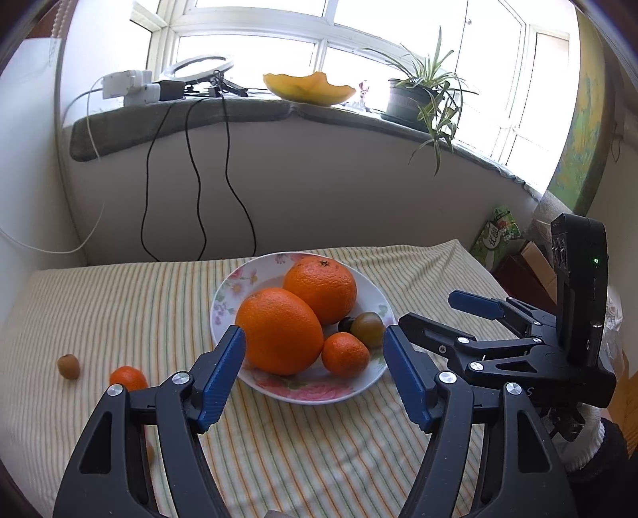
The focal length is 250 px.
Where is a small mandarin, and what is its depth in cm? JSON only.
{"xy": [345, 355], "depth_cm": 17.1}
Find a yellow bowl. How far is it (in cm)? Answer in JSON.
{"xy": [309, 90], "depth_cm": 33.7}
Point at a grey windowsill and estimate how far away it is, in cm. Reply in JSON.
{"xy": [239, 112], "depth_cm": 32.4}
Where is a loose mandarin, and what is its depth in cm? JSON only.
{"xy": [127, 379], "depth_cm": 13.4}
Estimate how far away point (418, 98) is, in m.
0.401
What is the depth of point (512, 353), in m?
0.095
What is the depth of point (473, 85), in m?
1.004
